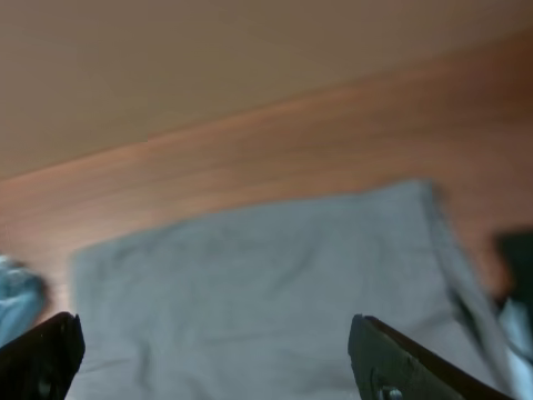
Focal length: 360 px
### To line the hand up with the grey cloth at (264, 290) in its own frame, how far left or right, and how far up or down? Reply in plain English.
Shift 2.4 inches to the right and 8.8 inches down.

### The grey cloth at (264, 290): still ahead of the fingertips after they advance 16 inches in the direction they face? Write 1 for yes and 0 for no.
0

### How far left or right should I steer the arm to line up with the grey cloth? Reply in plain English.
It comes to 2.4 inches to the right.

